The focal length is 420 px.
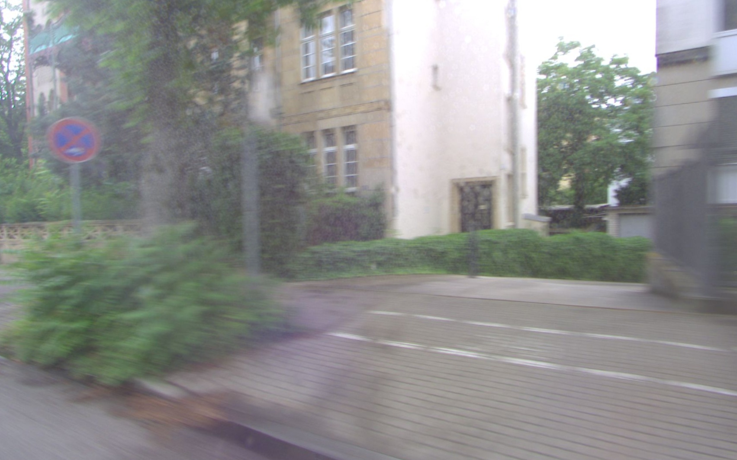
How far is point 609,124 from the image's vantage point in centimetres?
2561

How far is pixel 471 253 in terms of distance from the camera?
1043 cm

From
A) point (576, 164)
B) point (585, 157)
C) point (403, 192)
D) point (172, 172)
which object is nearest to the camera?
point (172, 172)

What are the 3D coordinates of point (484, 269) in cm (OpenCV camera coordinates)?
(336, 112, 1239)

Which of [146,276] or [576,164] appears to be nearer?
[146,276]

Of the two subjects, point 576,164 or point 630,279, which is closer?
point 630,279

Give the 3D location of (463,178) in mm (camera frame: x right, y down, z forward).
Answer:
(4234, -2199, 19013)

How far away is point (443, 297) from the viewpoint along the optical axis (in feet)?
23.6

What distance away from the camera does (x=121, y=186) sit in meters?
14.3

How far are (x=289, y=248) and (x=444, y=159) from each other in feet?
38.8

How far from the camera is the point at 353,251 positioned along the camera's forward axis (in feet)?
33.2

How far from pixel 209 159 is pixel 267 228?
238 cm

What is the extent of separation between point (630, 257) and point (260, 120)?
17.2 meters

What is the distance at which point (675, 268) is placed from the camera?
7839 mm

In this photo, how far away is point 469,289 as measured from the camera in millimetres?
8104

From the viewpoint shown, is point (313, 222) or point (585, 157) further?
point (585, 157)

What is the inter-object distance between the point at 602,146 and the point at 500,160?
984cm

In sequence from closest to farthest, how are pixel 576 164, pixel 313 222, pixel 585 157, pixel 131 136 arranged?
pixel 131 136 → pixel 313 222 → pixel 585 157 → pixel 576 164

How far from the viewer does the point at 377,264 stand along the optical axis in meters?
10.4

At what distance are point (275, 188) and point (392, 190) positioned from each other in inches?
267

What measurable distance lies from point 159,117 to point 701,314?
293 inches

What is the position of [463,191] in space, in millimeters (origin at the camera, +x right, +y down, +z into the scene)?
(4368, -1706, 19569)

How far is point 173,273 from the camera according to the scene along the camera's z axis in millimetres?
4737
